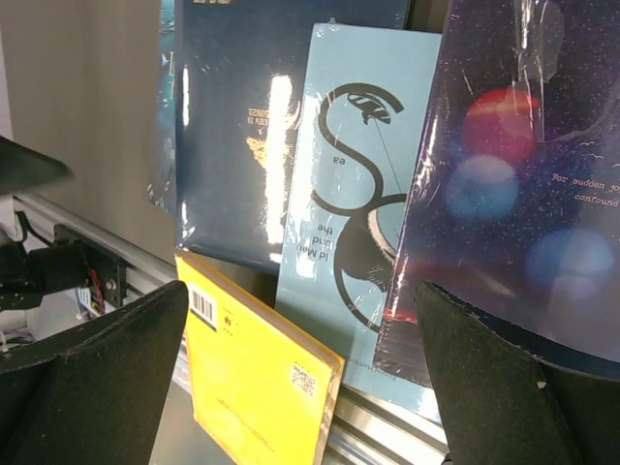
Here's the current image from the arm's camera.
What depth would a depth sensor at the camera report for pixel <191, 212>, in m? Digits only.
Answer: 0.289
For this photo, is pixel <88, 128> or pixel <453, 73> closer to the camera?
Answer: pixel <453, 73>
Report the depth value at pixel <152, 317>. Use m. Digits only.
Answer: 0.113
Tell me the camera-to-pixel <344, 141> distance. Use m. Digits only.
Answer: 0.214
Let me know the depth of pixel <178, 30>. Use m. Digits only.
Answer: 0.253
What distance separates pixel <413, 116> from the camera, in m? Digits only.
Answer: 0.191
